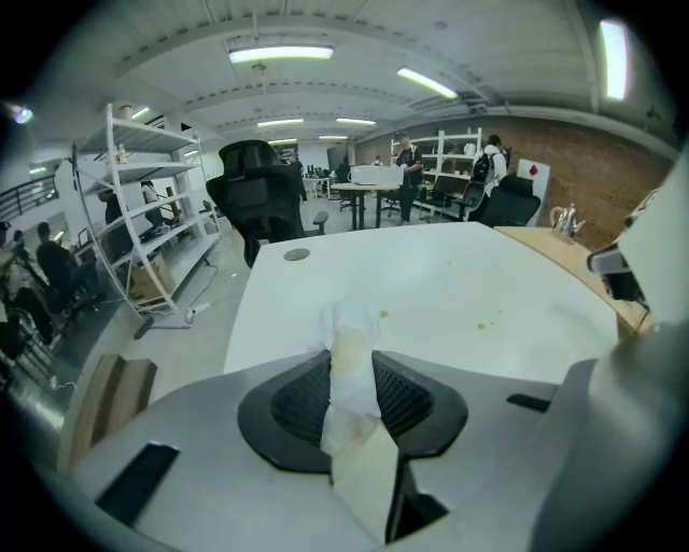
How far back from the lens is pixel [483, 361] (m)? No need to be exact. Format: JSON

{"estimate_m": 0.13}

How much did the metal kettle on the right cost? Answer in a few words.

Can't tell from the photo.

Guess how far pixel [350, 254] is from the lens. I need it in m. No need to be exact. Format: JSON

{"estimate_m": 0.33}

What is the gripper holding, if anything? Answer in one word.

Tissue

Pixel [293, 277] nearer to the lens than the office chair at [257, 194]? Format: JSON

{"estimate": true}

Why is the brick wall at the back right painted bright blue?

The brick wall at the back right is brown, not bright blue.

